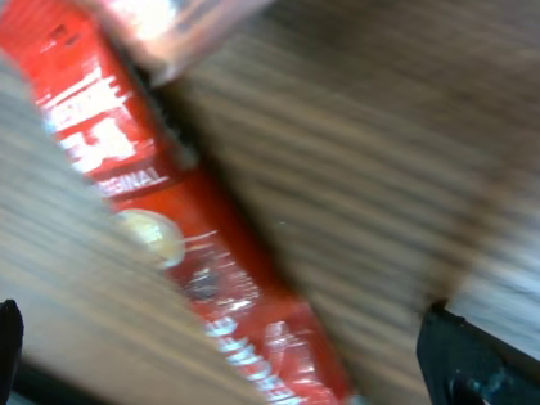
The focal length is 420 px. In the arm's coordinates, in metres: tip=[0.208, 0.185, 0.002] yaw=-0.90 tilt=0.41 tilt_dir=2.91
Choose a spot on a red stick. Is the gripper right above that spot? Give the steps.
Red stick: pixel (161, 232)
Spot straight below the gripper: (226, 310)
Gap right in the image ≈ -0.015 m
Gap up in the image ≈ 0.021 m
Image right, in the arm's axes = (cos(yaw), sin(yaw)) = (cos(-0.90), sin(-0.90)) = (0.622, -0.783)
Image up, in the arm's axes = (-sin(yaw), cos(yaw)) = (0.783, 0.622)
Move = gap right · image right + gap up · image up = -0.015 · (0.622, -0.783) + 0.021 · (0.783, 0.622) = (0.007, 0.025) m
Target = tip + move = (0.208, 0.185) + (0.007, 0.025) = (0.215, 0.210) m
Distance to move = √(0.007² + 0.025²) = 0.026 m
Lined up (within 0.02 m)? 0.026 ≥ 0.02, so no
